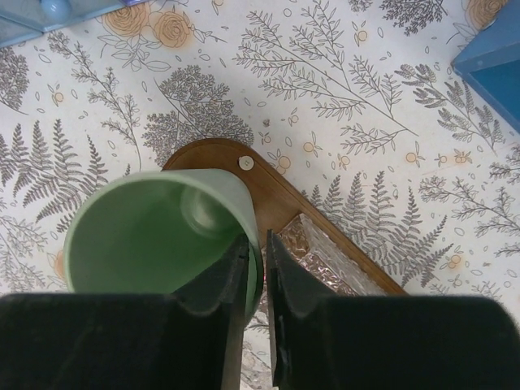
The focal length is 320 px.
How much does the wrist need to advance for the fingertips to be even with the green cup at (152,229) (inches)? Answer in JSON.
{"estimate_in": 1.0}
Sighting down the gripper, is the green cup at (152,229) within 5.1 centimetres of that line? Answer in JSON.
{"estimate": false}
